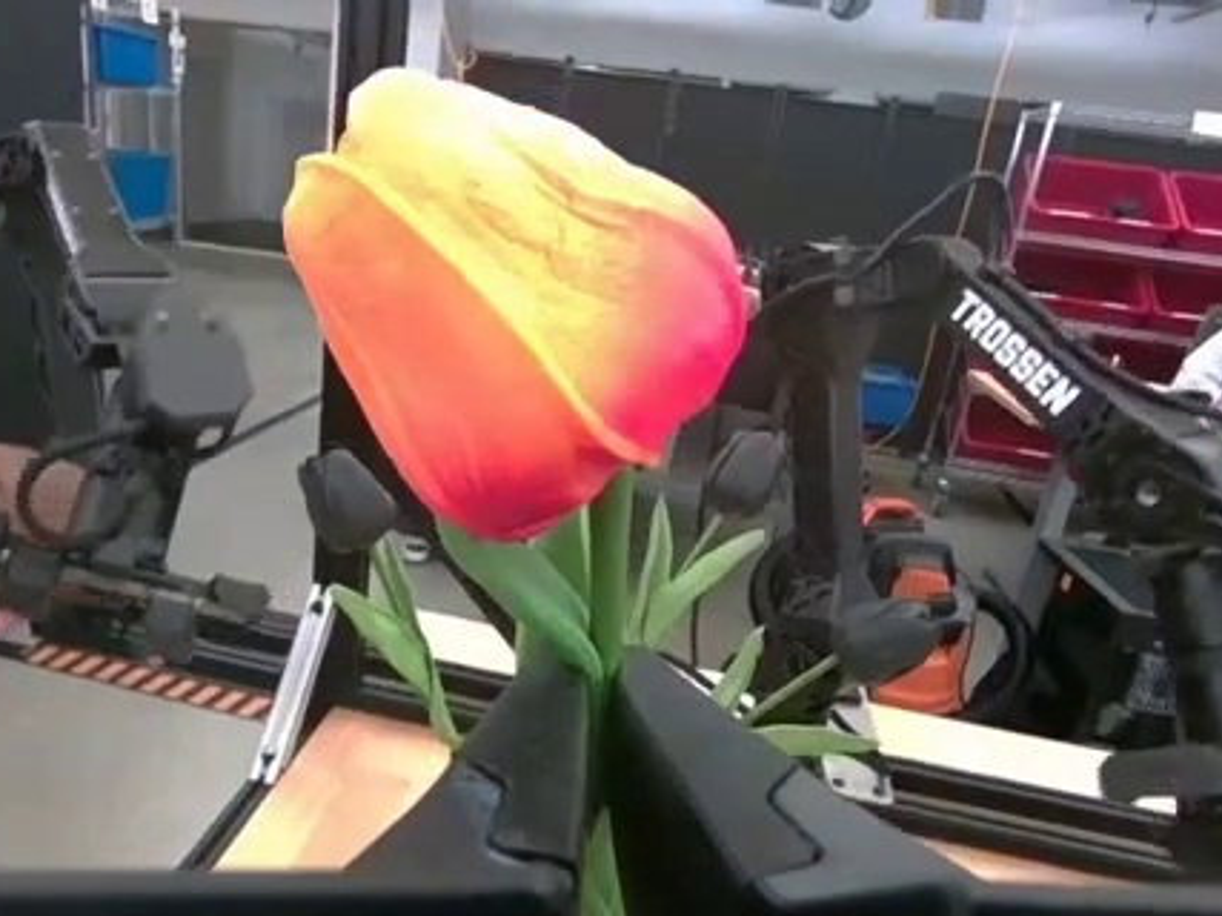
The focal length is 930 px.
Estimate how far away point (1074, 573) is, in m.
2.208
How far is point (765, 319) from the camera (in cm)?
61.8
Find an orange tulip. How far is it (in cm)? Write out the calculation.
Pixel: (522, 281)
Edge pixels: (381, 442), (606, 150)
Apparent span = sqrt((606 - 381)^2 + (442 - 150)^2) = 369 px
Real span ≈ 3.5 cm
Depth = focal length * real span / apparent span = 930 * 3.5 / 369 = 8.8 cm
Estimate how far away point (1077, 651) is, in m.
2.169
